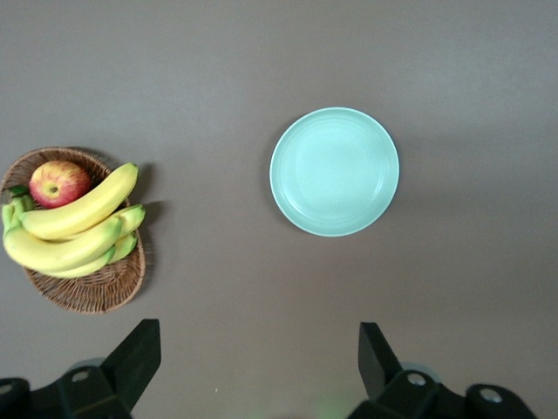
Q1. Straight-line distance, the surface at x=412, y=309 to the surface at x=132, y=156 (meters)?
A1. 0.547 meters

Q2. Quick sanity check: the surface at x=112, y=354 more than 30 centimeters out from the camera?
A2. no

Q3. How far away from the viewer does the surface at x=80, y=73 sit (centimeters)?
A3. 50.6 centimeters

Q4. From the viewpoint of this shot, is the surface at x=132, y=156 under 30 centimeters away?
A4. no

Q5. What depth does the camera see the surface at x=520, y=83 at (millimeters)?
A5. 513 millimeters

